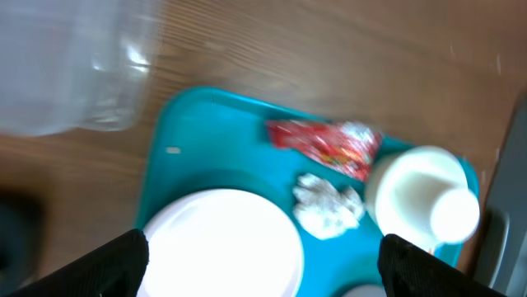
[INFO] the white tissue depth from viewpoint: 30.9 cm
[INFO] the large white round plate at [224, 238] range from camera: 30.7 cm
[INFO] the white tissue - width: 7.9 cm
